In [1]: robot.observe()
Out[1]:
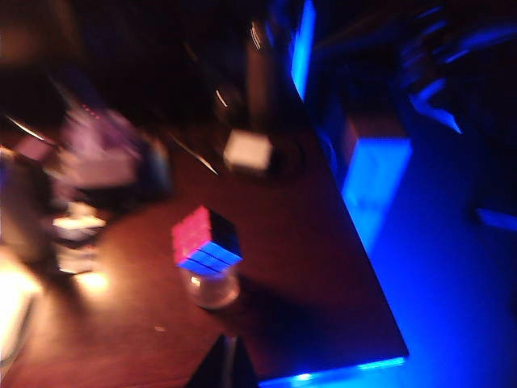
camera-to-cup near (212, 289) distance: 0.495 meters
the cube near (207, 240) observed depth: 0.432 meters
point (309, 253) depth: 0.606 meters
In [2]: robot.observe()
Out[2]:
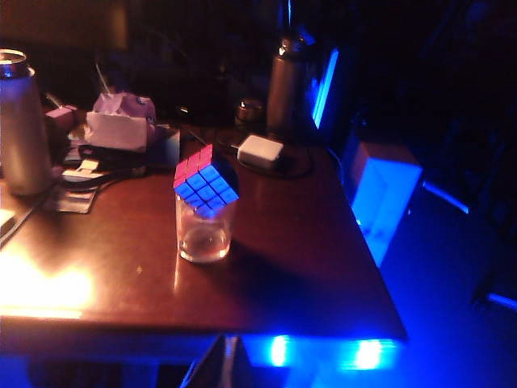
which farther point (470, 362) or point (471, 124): point (471, 124)
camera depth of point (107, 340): 0.410 meters
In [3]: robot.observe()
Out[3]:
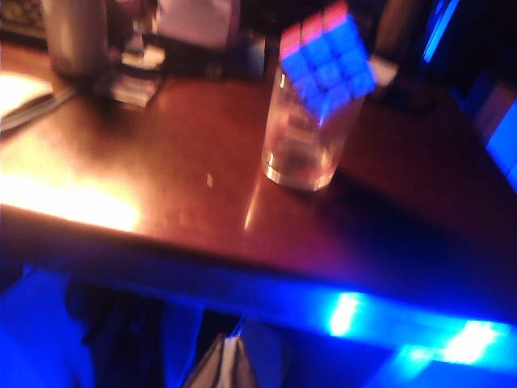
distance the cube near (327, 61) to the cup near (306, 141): 0.067 meters
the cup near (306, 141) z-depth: 0.313 meters
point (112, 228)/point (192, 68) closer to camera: point (112, 228)
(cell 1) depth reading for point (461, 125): 2.229 meters
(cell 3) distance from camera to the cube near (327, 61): 0.277 meters
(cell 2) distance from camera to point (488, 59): 2.083 meters
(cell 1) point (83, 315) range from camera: 0.517 meters
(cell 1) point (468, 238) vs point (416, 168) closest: point (468, 238)
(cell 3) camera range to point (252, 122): 0.425 meters
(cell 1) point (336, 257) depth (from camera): 0.603 meters
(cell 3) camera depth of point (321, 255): 0.282 meters
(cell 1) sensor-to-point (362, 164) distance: 0.802 meters
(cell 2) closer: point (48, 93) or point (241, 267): point (241, 267)
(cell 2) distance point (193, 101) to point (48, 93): 0.330 meters
